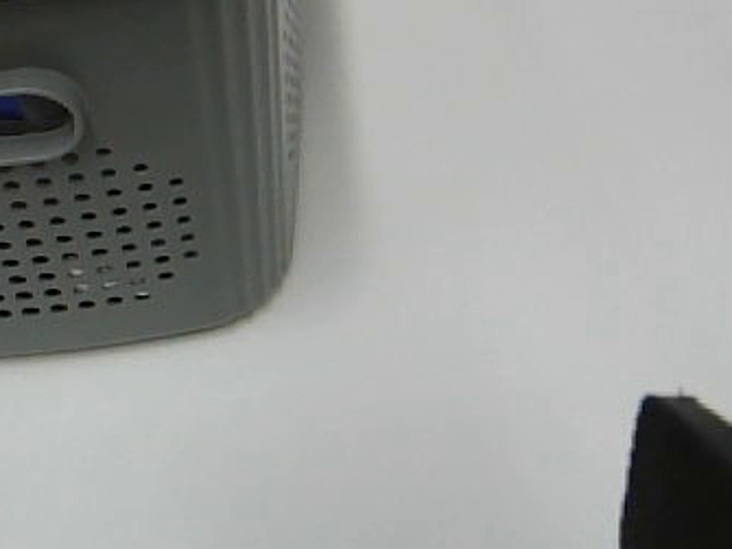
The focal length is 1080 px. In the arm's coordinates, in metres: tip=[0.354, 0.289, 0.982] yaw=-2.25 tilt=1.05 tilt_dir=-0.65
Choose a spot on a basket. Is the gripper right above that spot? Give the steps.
Basket: at (3, 230)
Where the gripper would land: below the image
Gap right in the image ≈ -0.104 m
Gap up in the image ≈ 0.167 m
Image right, in the arm's axes = (cos(yaw), sin(yaw)) = (cos(-2.25), sin(-2.25)) = (-0.628, -0.778)
Image up, in the arm's axes = (-sin(yaw), cos(yaw)) = (0.778, -0.628)
Move = gap right × image right + gap up × image up = -0.104 × (-0.628, -0.778) + 0.167 × (0.778, -0.628) = (0.195, -0.024) m
New position = tip + move = (0.354, 0.289) + (0.195, -0.024) = (0.549, 0.265) m
Distance to move = √(0.195² + (-0.024)²) = 0.196 m
Lined up (within 0.02 m)? 0.196 ≥ 0.02, so no
